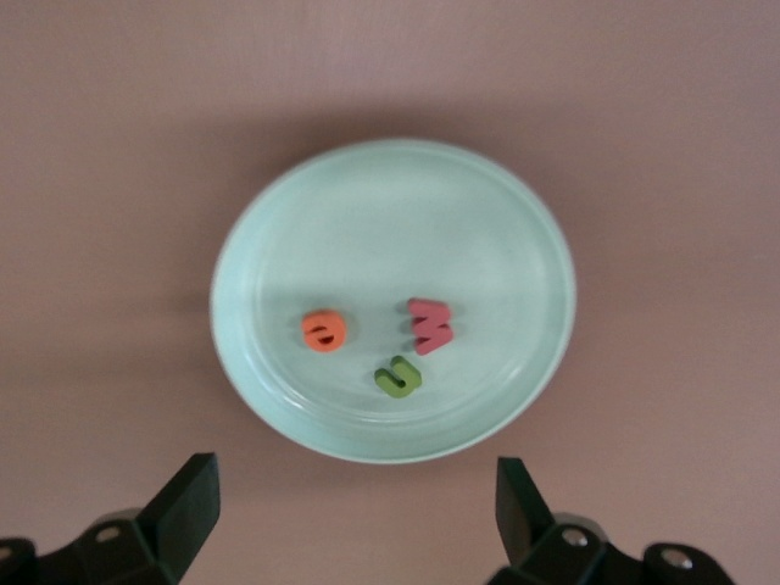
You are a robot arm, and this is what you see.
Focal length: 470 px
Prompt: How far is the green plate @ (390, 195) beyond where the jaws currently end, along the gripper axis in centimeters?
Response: Around 10.2 centimeters

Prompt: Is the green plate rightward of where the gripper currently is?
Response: Yes

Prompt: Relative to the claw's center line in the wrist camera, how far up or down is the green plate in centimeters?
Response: Up: 10.2 centimeters

